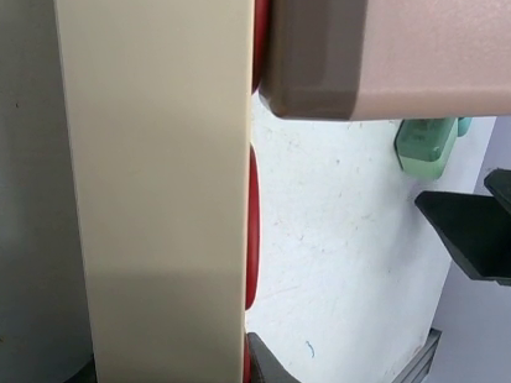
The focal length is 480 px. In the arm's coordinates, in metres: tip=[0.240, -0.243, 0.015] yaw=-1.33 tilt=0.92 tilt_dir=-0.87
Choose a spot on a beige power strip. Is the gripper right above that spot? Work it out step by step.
Beige power strip: at (155, 30)
Spot straight below the gripper: (153, 320)
Offset right in the picture ~ -0.036 m
Offset up in the picture ~ 0.087 m
Picture right, in the arm's axes = (cos(yaw), sin(yaw)) = (cos(-1.33), sin(-1.33)) = (0.238, -0.971)
Picture up, in the arm's axes = (-sin(yaw), cos(yaw)) = (0.971, 0.238)
Move = offset right * picture right + offset up * picture up = -0.036 * (0.238, -0.971) + 0.087 * (0.971, 0.238) = (0.076, 0.056) m
Target = tip + move = (0.240, -0.243) + (0.076, 0.056) = (0.316, -0.187) m
Distance to move = sqrt(0.076**2 + 0.056**2) = 0.094 m
Lined up (within 0.02 m)? 0.094 >= 0.02, so no
